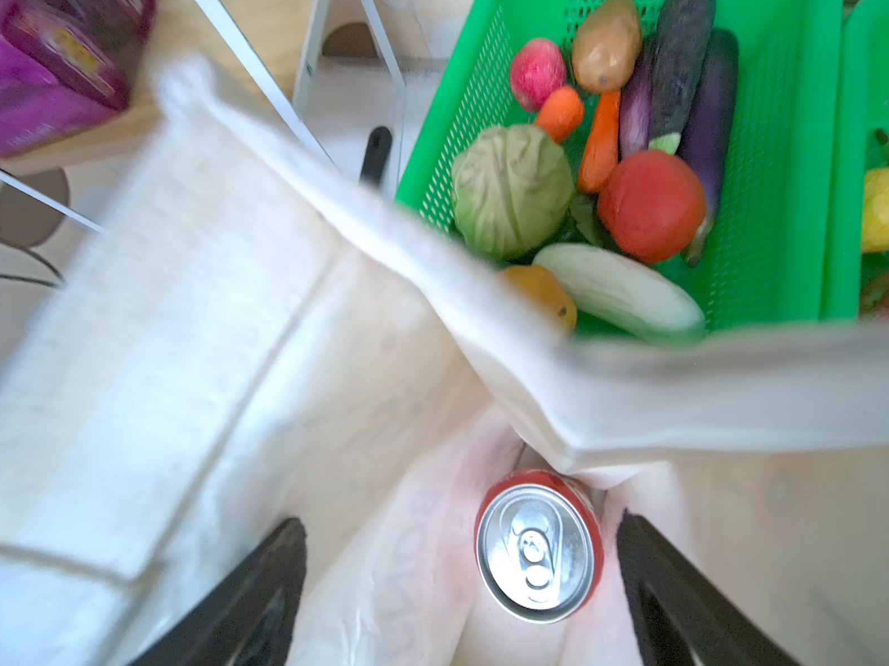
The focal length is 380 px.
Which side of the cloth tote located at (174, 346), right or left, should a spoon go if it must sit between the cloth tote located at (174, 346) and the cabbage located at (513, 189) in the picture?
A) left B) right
B) right
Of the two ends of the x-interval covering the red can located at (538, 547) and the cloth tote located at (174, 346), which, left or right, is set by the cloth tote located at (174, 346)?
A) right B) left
B) left
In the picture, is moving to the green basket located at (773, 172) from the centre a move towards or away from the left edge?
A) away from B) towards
A) away from
